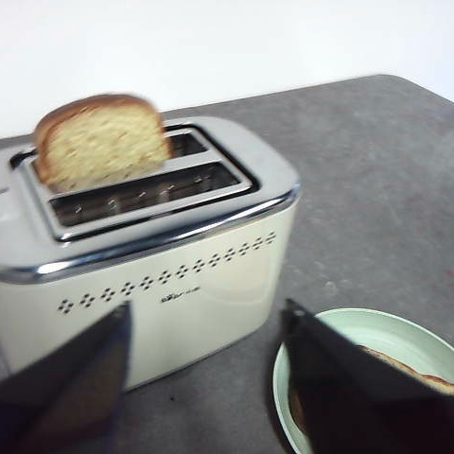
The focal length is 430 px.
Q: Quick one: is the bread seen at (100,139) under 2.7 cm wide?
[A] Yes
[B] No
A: B
